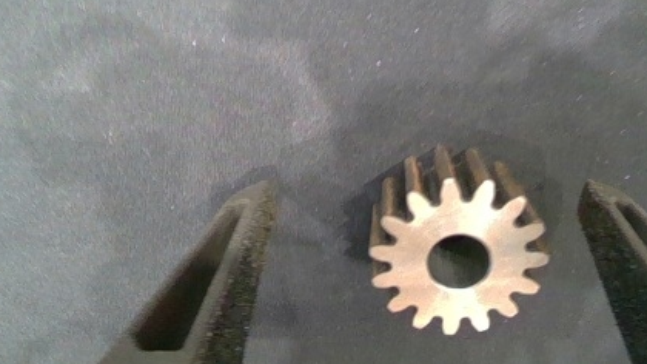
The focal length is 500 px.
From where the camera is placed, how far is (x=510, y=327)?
0.486ft

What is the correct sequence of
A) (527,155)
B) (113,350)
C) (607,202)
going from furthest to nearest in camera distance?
1. (527,155)
2. (607,202)
3. (113,350)

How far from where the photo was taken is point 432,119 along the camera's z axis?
0.420 ft

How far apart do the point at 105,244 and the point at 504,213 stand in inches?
4.51

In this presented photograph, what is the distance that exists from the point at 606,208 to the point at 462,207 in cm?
3.2

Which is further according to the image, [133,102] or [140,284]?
[140,284]

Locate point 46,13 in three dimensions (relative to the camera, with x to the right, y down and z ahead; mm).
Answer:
(-66, -40, 132)

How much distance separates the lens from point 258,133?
13.6 cm

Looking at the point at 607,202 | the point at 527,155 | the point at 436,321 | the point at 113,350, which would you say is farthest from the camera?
the point at 436,321

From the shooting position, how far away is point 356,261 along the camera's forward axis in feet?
0.48

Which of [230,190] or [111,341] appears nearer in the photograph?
[230,190]

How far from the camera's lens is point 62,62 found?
0.446 ft

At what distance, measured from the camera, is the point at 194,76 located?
0.13m

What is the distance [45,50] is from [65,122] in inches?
0.72

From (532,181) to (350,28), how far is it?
6.2 centimetres

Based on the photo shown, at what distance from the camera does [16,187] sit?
0.15m

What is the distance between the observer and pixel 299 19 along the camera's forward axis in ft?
0.41

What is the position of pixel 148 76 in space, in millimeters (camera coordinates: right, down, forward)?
(-43, -26, 134)

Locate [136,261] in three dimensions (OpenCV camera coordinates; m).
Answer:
(-0.055, 0.024, 0.155)

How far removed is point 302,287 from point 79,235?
0.07 metres

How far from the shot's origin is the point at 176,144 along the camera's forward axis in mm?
140

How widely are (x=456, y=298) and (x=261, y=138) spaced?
6.5cm

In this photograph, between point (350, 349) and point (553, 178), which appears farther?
point (350, 349)
